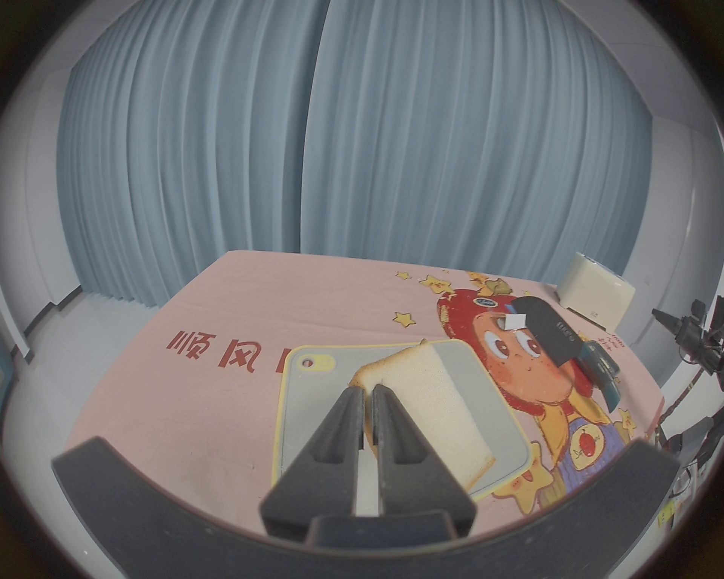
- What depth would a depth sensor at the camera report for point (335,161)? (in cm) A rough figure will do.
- Depth: 79 cm.
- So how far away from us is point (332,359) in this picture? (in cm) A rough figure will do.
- I'd say 23 cm.
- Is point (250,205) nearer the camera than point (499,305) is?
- No.
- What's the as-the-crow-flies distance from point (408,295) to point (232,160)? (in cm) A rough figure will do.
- Straight line: 103 cm.
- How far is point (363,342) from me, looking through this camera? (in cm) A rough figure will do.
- Close to 27 cm.
